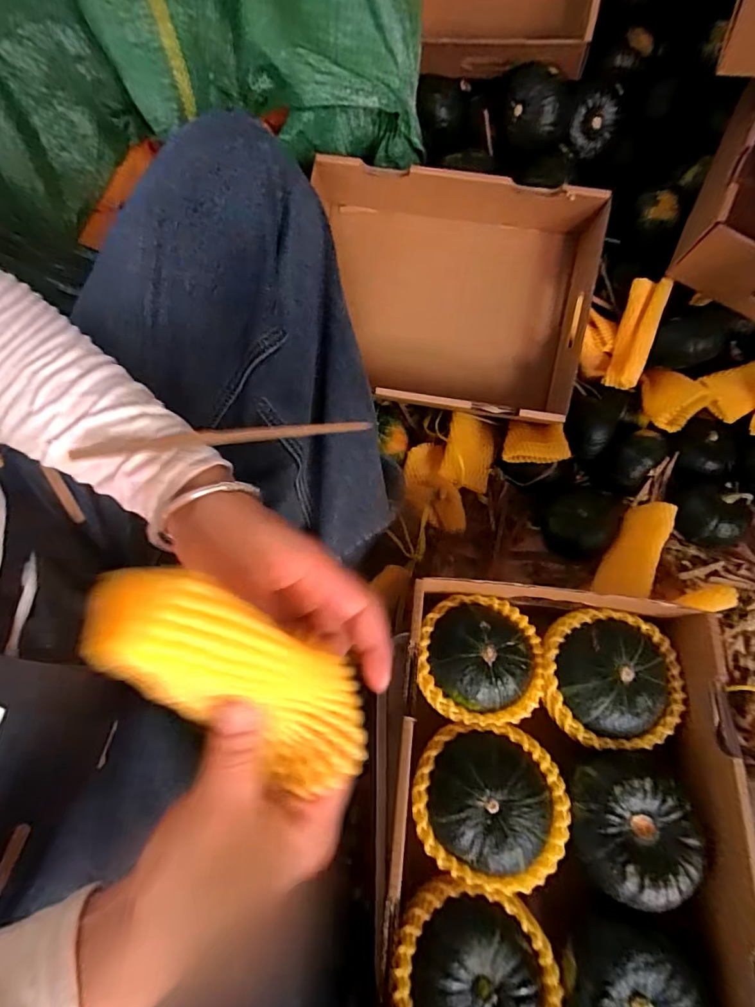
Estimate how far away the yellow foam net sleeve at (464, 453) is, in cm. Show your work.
Edge pixels: (475, 416), (459, 489)
True size ≈ 10.0 cm
Apparent size = √((475 − 459)² + (489 − 416)²) = 75 px
Focal length ≈ 460 px
Depth = focal length × true size ÷ apparent size = 460 × 10.0 ÷ 75 = 61.3 cm
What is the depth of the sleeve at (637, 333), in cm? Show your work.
Edge pixels: (662, 278), (624, 390)
True size ≈ 15.6 cm
Apparent size = √((662 − 624)² + (390 − 278)²) = 118 px
Depth = focal length × true size ÷ apparent size = 460 × 15.6 ÷ 118 = 60.8 cm
